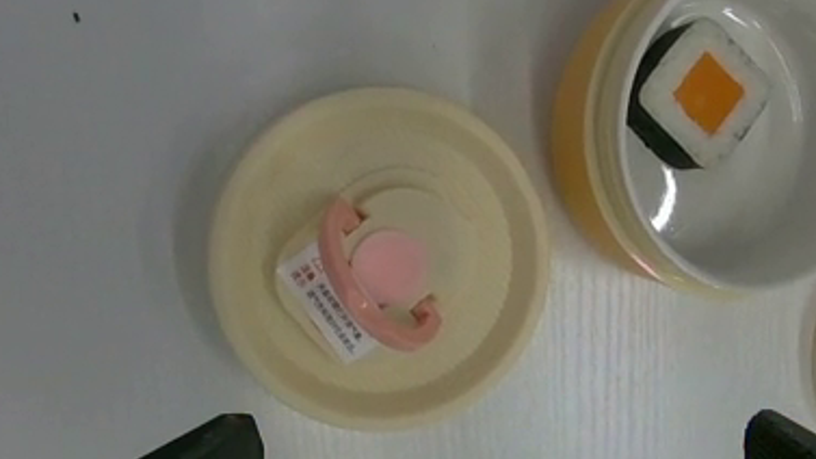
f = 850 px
[request] With columns numbered from the left edge, is the column shift that would bring the sushi roll to the centre positive or negative?
[reply] negative
[request] Suppose the robot is aiming for the pink handle but is positioned above the sushi roll by mistake. To fix this, should it move right or left?
[reply] left
[request] Suppose the pink handle was the goal and the gripper had been traveling to the left as the camera sees it. Has it stopped short or overshot?
[reply] stopped short
